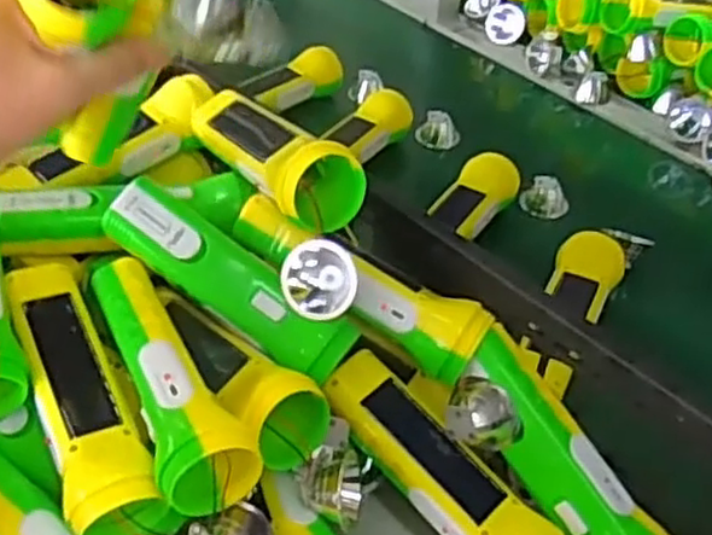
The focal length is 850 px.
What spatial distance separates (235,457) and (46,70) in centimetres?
20.4

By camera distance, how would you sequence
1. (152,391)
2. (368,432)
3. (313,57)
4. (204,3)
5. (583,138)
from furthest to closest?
1. (583,138)
2. (313,57)
3. (368,432)
4. (152,391)
5. (204,3)

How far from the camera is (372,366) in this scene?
19.36 inches

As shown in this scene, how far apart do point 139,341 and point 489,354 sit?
19.1cm

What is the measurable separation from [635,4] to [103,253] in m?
0.555

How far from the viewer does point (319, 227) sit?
0.484 meters

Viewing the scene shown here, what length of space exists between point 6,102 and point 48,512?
8.12 inches

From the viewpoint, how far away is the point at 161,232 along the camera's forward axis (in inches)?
18.86

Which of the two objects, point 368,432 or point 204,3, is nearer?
point 204,3

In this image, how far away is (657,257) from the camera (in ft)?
2.737

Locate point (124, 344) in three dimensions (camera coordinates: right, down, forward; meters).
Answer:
(-0.122, 0.041, 0.445)

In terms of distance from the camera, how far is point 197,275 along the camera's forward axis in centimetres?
48.0

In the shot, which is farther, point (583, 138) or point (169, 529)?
point (583, 138)

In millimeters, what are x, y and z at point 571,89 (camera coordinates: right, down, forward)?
(214, -177, 871)

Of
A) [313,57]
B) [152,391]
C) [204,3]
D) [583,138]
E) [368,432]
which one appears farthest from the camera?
[583,138]

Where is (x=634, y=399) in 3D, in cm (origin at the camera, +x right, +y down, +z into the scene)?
(14.4, 6.8, 45.0)

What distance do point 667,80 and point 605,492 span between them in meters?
0.506

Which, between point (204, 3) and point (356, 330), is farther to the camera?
point (356, 330)

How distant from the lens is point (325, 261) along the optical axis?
0.495 meters

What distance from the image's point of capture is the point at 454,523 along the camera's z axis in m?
0.459

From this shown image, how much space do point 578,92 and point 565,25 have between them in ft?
0.227

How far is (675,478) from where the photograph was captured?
0.459 meters

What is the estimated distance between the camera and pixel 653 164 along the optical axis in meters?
0.844
